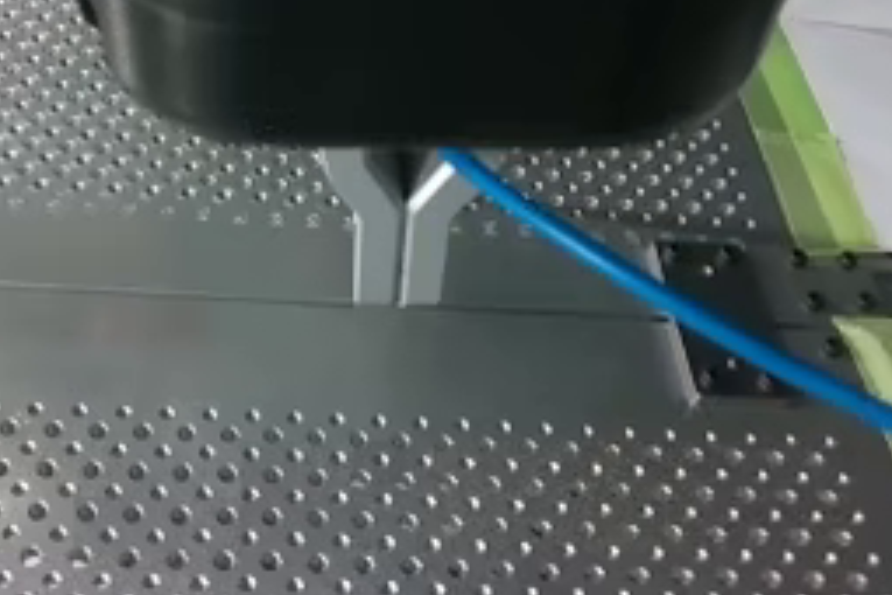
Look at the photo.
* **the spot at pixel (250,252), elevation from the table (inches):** 0.0
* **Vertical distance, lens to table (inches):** 17.2
